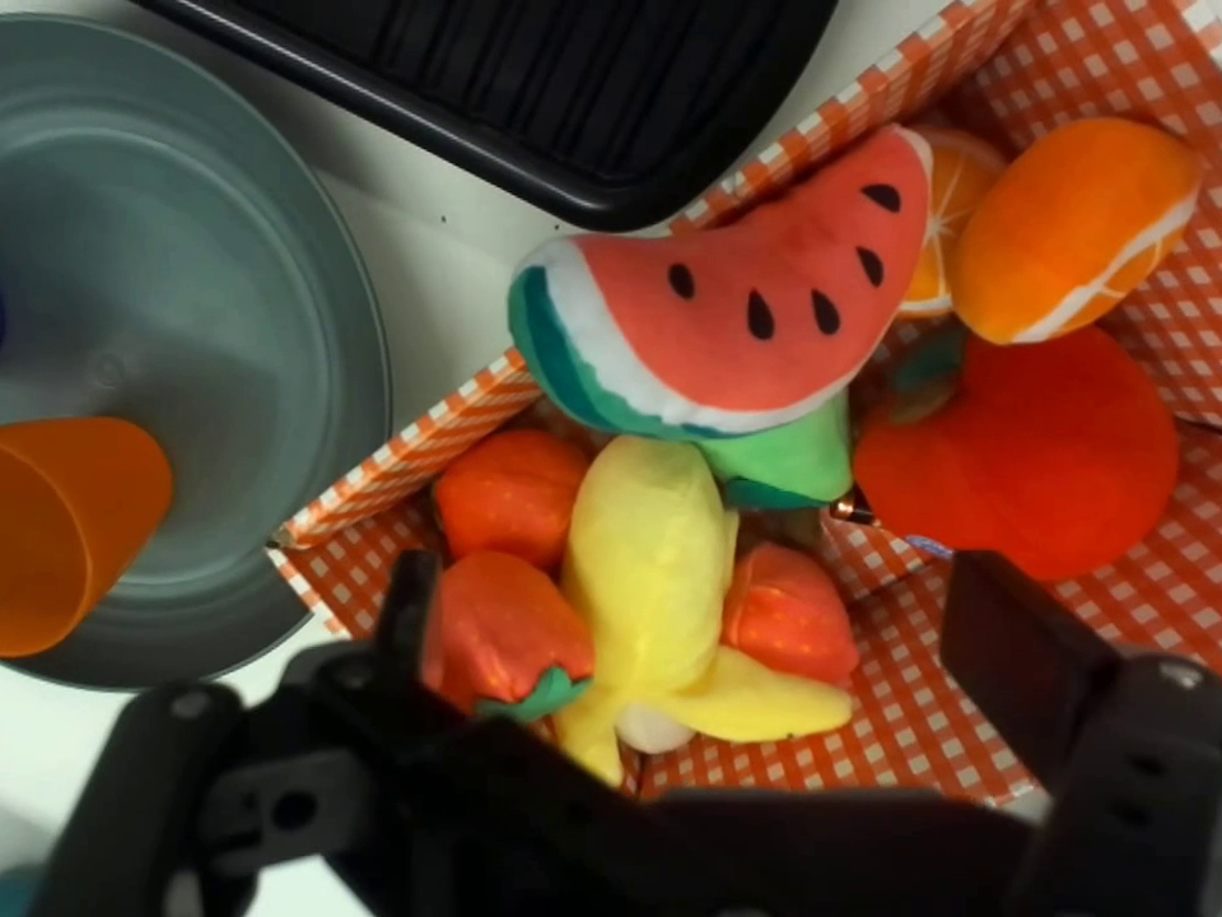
So how far away from us is the banana at pixel column 649, row 573 in this picture, in centimeters?
Answer: About 27.2 cm.
Width of the orange at pixel column 1076, row 228 please. I need it in centimeters.
Answer: About 4.2 cm.
the depth at the red fruit at pixel column 1025, row 459, in centimeters?
Answer: About 24.4 cm.
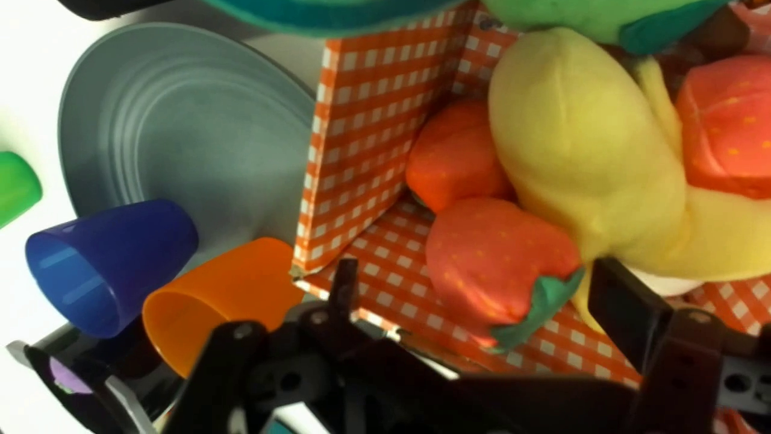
So how far away from us is the strawberry at pixel column 496, row 265 in this picture, in centimeters?
Answer: About 14.0 cm.
Width of the strawberry at pixel column 496, row 265 please. I need it in centimeters.
Answer: About 5.2 cm.
the depth at the orange-red fruit at pixel column 455, row 157, in centimeters?
Answer: About 17.1 cm.
